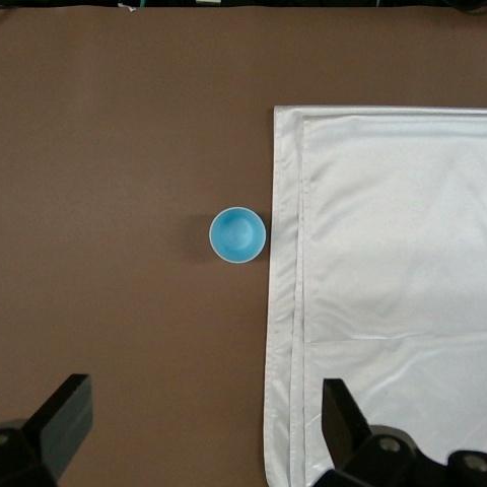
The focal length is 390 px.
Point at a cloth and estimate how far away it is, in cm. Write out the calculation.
Position in the image: (413, 256)
Opposite edges: (408, 109), (408, 432)
Span in the image = 432 - 109 = 323 px
Real span ≈ 52.1 cm
Distance from the camera = focal length · real span / span in the image = 390 · 52.1 / 323 = 62.9 cm
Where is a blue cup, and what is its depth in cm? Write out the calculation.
Position in the image: (236, 232)
Opposite edges: (217, 215), (257, 254)
Span in the image = √((257 - 217)² + (254 - 215)²) = 56 px
Real span ≈ 8.1 cm
Distance from the camera = focal length · real span / span in the image = 390 · 8.1 / 56 = 56.4 cm
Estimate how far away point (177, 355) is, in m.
0.630
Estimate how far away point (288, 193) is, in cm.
61.8
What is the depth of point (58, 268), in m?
0.621
